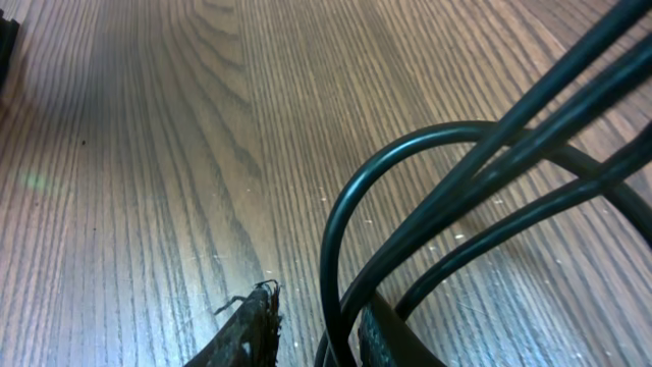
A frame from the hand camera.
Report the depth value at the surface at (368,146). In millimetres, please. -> 166
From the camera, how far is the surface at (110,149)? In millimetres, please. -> 208
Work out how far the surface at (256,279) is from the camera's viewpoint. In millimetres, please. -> 150
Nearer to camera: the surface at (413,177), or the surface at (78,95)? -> surface at (413,177)
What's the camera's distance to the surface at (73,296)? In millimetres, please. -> 169
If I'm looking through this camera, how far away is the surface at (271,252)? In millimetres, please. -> 154
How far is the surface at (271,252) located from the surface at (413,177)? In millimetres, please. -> 74
